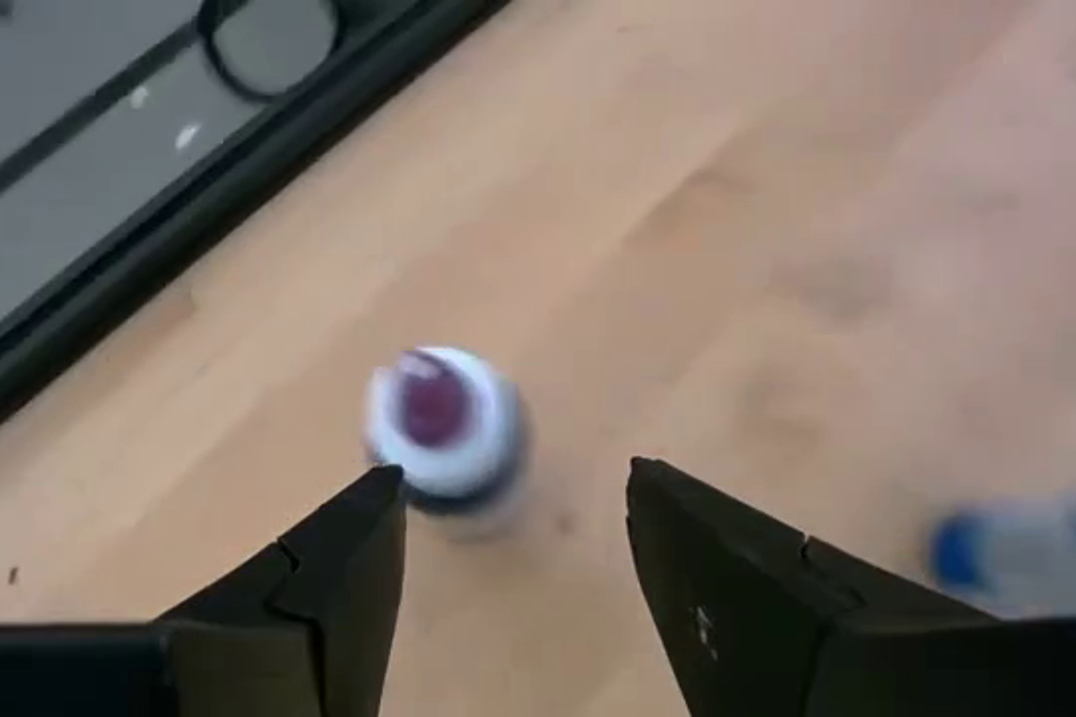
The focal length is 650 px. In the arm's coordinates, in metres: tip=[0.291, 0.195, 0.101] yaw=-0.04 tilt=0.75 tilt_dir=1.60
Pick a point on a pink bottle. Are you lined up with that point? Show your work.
Pink bottle: at (445, 423)
Going straight down, the gripper lands at: (504, 554)
Gap right in the picture ≈ -0.013 m
Gap up in the picture ≈ 0.018 m
Picture right, in the arm's axes = (cos(yaw), sin(yaw)) = (cos(-0.04), sin(-0.04)) = (0.999, -0.040)
Picture up, in the arm's axes = (-sin(yaw), cos(yaw)) = (0.040, 0.999)
Move = gap right × picture right + gap up × picture up = -0.013 × (0.999, -0.040) + 0.018 × (0.040, 0.999) = (-0.012, 0.019) m
Goal = tip + move = (0.291, 0.195) + (-0.012, 0.019) = (0.279, 0.214) m
Length of the move = √((-0.012)² + 0.019²) = 0.022 m
Lined up (within 0.02 m)? 0.022 ≥ 0.02, so no
